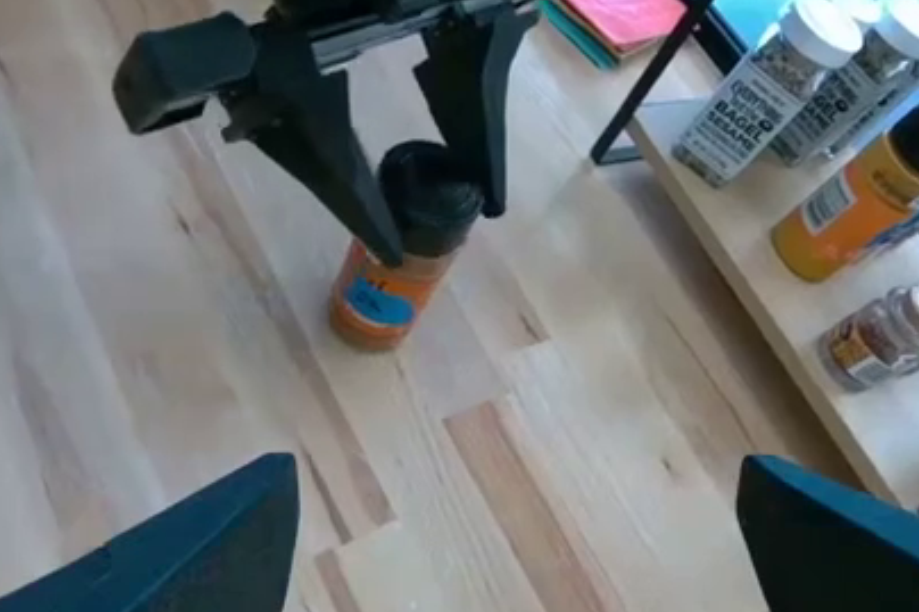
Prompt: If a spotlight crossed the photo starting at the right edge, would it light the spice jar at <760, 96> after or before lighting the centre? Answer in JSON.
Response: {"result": "before"}

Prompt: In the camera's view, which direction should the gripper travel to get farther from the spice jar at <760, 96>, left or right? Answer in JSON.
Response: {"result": "left"}

